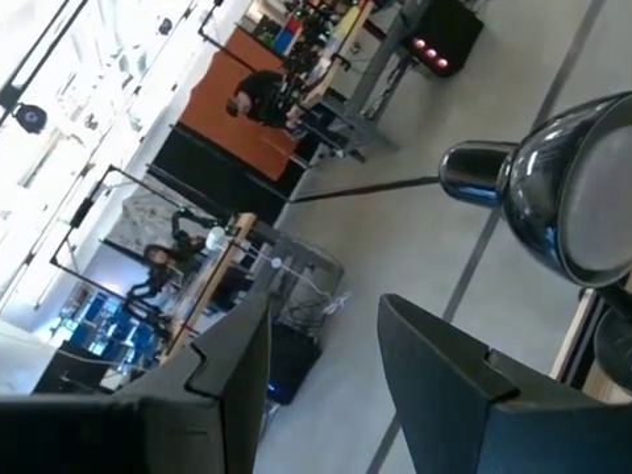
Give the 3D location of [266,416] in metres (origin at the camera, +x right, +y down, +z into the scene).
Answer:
(-0.359, 1.292, 3.031)

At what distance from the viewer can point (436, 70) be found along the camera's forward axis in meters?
3.395

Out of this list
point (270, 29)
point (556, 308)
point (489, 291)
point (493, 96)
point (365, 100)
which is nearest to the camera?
point (556, 308)

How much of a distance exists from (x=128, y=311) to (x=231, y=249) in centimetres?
120.9

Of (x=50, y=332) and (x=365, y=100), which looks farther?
(x=50, y=332)

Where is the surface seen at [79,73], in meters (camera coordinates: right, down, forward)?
(-2.364, -1.637, 4.117)

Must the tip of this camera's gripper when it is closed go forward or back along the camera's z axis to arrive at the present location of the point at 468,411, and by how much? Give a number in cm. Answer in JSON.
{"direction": "back", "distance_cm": 4.4}

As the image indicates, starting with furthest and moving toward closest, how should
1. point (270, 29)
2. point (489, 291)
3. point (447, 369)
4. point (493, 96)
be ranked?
point (270, 29), point (493, 96), point (489, 291), point (447, 369)

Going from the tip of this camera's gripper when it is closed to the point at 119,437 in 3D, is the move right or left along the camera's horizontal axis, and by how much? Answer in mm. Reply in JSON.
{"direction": "left", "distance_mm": 20}

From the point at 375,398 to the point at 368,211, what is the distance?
5.398 feet

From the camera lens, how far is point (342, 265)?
333.7cm

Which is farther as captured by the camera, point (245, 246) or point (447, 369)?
point (245, 246)

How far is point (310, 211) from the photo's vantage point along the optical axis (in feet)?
15.488

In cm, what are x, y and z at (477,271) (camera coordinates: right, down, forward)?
(76.6, 16.7, 207.2)

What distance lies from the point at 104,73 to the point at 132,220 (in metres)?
1.582

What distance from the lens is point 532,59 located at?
2.665 meters

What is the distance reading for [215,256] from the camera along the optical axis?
3.091 meters

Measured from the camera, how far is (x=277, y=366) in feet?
9.272

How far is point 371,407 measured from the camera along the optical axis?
2162mm

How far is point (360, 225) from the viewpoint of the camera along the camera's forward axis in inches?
135.70

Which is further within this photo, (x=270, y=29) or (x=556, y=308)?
(x=270, y=29)

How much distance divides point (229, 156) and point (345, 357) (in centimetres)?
292.5

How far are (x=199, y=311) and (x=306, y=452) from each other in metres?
1.162

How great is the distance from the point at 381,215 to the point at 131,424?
325.9 cm

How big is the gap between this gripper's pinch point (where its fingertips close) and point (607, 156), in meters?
0.237

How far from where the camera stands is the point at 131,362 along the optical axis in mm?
3207

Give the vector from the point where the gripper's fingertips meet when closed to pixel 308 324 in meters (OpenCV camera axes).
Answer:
(-0.063, 0.616, 2.985)
